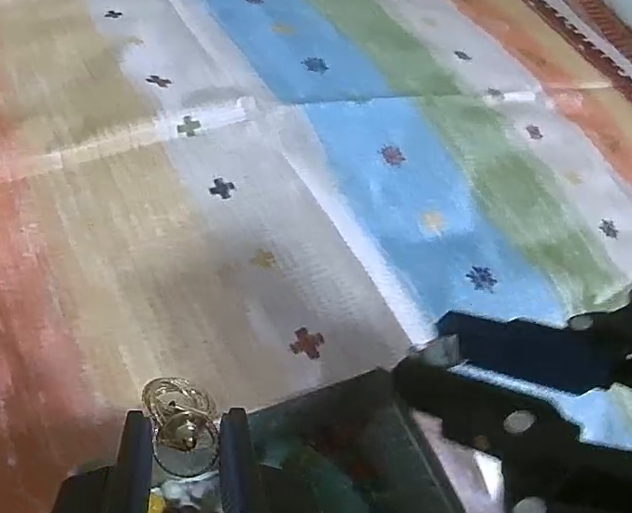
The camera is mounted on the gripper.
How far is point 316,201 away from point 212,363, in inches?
5.3
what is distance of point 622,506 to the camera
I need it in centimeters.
10.2
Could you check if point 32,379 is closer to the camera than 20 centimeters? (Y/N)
N.
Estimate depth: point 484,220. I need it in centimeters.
42.2
